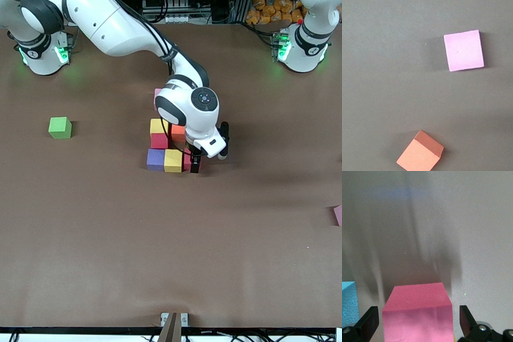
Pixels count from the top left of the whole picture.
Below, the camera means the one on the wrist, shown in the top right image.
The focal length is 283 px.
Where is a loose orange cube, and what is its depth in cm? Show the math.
Location: (420, 155)
Edge pixels: (408, 145), (434, 166)
Span in pixels = √((434 - 408)² + (166 - 145)²) = 33 px
Real span ≈ 6.1 cm
Distance from the camera = focal length · real span / span in pixels = 283 · 6.1 / 33 = 52.3 cm
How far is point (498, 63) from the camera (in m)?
0.53
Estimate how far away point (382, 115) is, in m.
0.58
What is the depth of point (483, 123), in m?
0.56
